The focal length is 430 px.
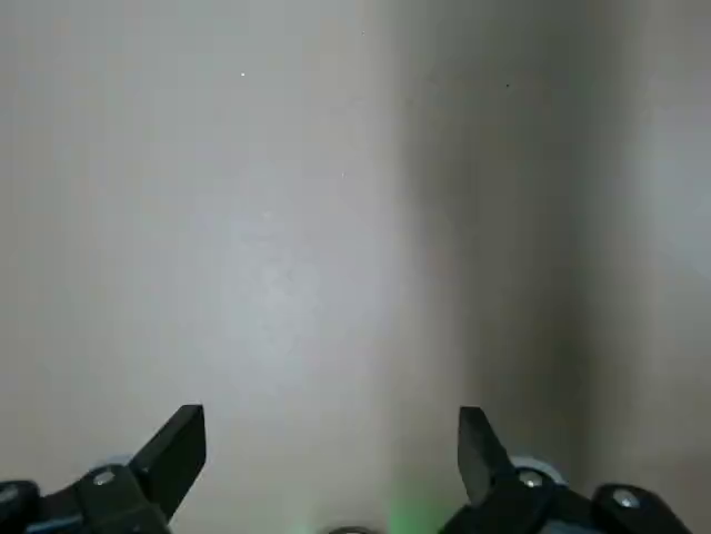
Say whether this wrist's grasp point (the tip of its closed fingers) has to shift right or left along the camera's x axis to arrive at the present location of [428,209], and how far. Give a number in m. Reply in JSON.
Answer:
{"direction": "right", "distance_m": 0.102}

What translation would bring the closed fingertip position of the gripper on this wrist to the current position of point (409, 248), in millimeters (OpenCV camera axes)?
(78, -84, 426)

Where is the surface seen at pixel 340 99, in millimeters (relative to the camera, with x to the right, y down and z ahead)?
(-21, -220, 544)

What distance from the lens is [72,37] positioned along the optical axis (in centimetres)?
53.0

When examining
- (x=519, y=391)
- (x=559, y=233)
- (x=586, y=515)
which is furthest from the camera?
(x=519, y=391)

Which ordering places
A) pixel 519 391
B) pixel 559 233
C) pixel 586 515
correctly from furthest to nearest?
pixel 519 391
pixel 559 233
pixel 586 515

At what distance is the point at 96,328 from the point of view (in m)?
0.61

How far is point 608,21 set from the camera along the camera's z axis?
523 millimetres

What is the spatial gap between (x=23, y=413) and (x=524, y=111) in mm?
826

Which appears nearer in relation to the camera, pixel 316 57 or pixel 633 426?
pixel 316 57

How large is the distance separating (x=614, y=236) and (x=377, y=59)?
1.280 ft

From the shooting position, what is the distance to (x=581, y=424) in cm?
63.2

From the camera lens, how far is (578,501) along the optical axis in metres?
0.10

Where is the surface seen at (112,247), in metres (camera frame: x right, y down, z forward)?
(-0.334, -0.035, 0.584)

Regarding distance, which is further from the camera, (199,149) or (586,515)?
(199,149)

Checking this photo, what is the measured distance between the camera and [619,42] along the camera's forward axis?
52.8 centimetres

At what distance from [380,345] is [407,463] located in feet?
0.63

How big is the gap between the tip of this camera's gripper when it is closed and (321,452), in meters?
0.54

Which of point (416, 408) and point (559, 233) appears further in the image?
point (416, 408)

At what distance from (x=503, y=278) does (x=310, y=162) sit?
0.30 m

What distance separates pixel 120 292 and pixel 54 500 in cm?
56.3

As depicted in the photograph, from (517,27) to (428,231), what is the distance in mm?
273

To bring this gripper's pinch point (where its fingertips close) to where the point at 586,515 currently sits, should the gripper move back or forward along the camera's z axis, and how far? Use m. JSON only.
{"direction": "back", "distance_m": 0.064}

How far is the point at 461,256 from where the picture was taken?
58.3 cm

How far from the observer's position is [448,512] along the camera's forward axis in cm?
66.4

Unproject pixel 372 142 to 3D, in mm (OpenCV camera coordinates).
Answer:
(20, -168, 555)

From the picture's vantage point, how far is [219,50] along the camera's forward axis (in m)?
0.53
